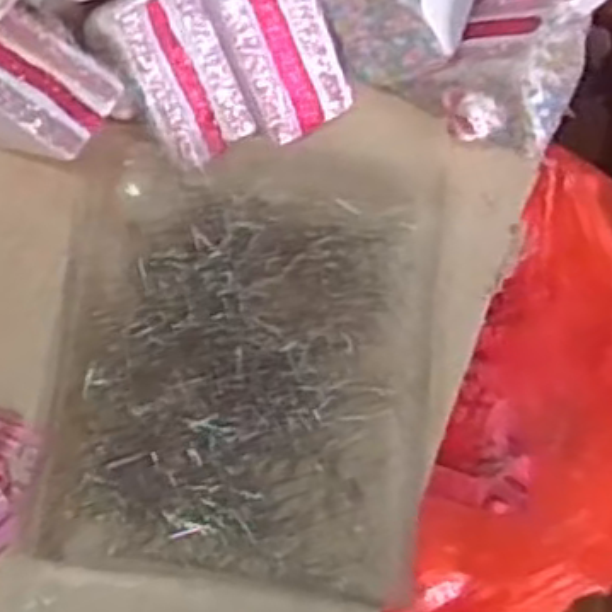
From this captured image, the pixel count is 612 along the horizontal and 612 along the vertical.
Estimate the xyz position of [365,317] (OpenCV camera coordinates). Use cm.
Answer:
(2.9, 0.6, 53.0)

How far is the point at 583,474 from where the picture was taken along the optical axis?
615 millimetres

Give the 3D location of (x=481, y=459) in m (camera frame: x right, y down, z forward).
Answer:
(0.116, 0.103, 0.718)

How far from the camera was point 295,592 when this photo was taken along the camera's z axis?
1.583ft

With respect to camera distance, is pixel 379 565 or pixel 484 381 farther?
pixel 484 381

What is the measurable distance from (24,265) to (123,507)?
0.136 meters

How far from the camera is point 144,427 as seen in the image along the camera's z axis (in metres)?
0.494

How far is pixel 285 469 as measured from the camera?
0.503m

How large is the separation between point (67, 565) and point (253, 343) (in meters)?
0.138

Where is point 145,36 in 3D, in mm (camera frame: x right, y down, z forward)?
(-80, -133, 518)

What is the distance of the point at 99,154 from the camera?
53.9cm

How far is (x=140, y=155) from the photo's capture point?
54.2 cm

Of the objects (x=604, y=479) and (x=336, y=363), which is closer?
(x=336, y=363)

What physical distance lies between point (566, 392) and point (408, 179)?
0.219m

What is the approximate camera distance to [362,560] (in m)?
0.487

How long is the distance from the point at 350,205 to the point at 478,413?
8.52 inches

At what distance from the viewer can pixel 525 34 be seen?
20.66 inches

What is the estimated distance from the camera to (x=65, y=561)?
0.472 metres

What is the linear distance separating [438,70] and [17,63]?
21.1cm

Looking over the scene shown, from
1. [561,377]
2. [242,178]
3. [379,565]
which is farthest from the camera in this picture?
[561,377]

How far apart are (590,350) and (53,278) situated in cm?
37.2

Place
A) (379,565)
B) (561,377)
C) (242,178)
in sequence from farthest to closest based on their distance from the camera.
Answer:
1. (561,377)
2. (242,178)
3. (379,565)
